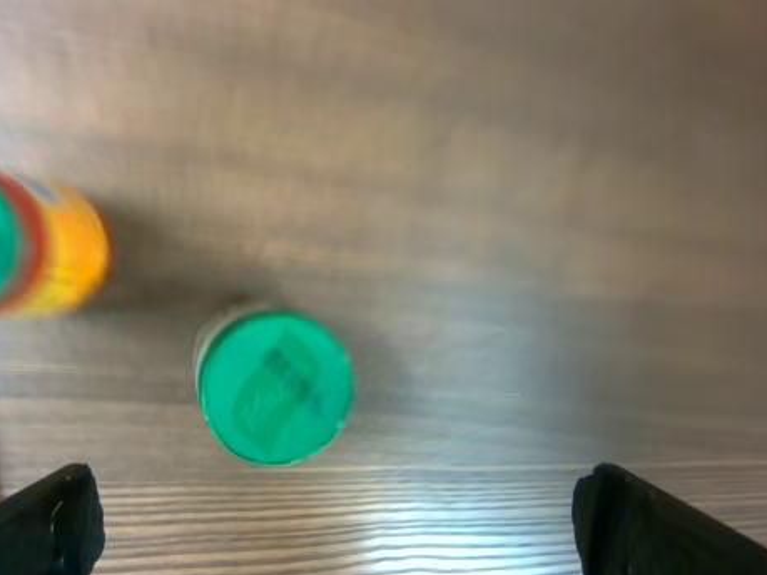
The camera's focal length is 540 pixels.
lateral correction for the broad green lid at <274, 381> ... Left.
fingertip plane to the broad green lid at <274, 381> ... 118 mm.
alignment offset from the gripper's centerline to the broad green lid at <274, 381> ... 29 mm to the left, 57 mm down.
